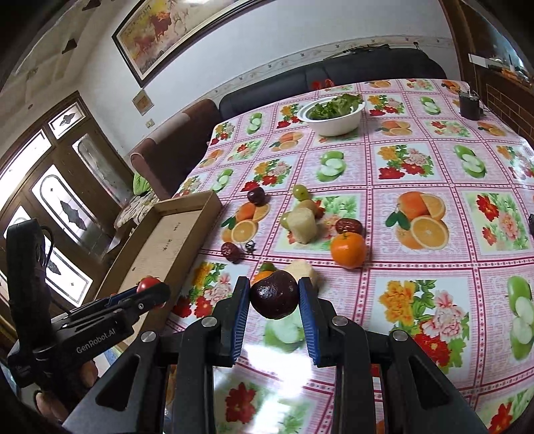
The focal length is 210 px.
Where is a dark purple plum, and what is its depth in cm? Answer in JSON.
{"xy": [274, 299], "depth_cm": 11.0}
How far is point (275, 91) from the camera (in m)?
1.297
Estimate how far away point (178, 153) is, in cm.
138.2
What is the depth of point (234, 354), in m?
0.064
